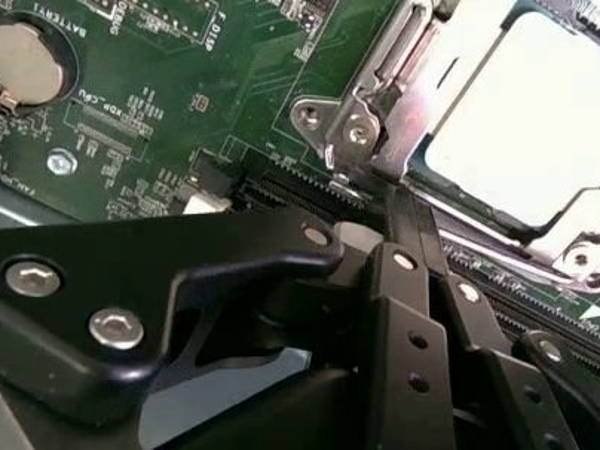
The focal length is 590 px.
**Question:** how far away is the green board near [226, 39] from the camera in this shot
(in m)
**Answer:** From the lens, the green board near [226, 39] is about 0.145 metres away.

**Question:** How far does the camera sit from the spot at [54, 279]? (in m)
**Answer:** The depth of the spot at [54, 279] is 0.077 metres.

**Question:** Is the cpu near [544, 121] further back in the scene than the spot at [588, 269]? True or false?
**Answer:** False

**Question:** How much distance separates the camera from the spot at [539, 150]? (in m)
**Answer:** Looking through the camera, the spot at [539, 150] is about 0.138 metres away.

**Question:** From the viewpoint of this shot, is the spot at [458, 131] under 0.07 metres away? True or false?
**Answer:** False

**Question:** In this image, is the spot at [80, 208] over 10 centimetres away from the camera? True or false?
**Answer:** True

